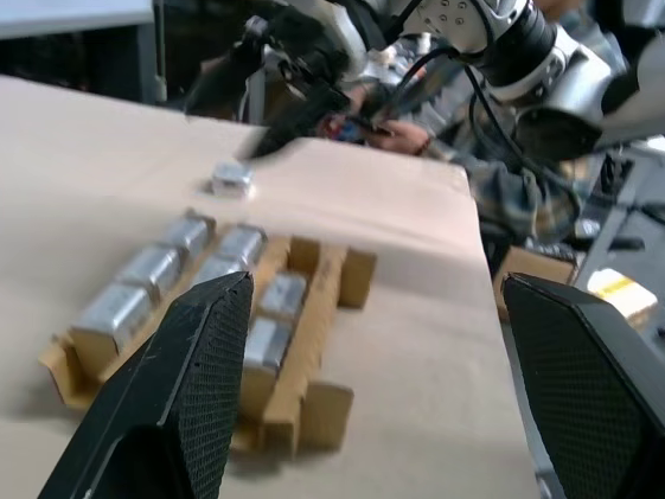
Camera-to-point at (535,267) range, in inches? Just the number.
55.1

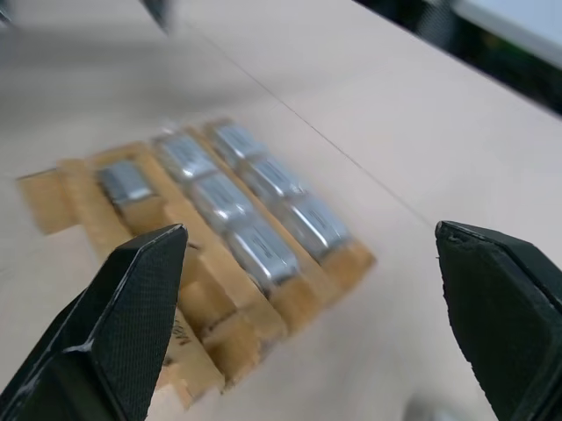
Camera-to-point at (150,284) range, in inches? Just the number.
3.0

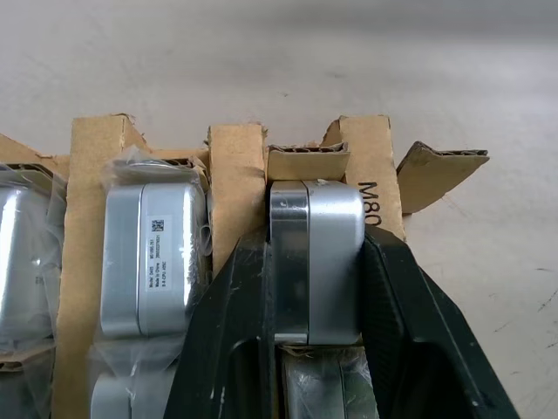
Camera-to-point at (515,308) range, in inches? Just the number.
5.6

